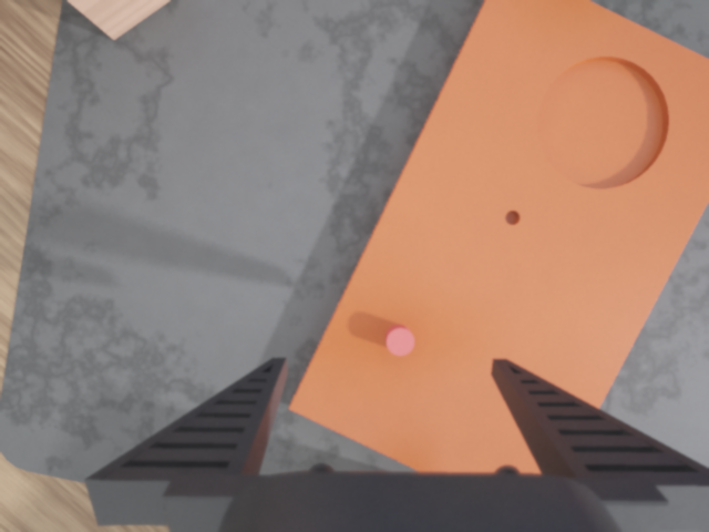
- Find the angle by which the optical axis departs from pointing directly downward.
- 3 degrees
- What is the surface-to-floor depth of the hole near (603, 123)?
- 0.003 metres
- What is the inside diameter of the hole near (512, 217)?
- 0.006 metres
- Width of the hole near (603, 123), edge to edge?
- 0.052 metres
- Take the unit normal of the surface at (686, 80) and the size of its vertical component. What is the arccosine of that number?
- 0 degrees
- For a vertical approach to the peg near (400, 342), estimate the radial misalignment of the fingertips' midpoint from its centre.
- 0.007 metres
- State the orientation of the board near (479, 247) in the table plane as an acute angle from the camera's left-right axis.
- 64 degrees
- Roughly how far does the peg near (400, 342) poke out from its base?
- 0.007 metres
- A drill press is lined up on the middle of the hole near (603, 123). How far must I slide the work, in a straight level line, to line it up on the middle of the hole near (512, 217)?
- 0.051 metres
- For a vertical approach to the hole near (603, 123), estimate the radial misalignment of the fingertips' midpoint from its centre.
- 0.125 metres
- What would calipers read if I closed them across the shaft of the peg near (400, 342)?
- 0.011 metres
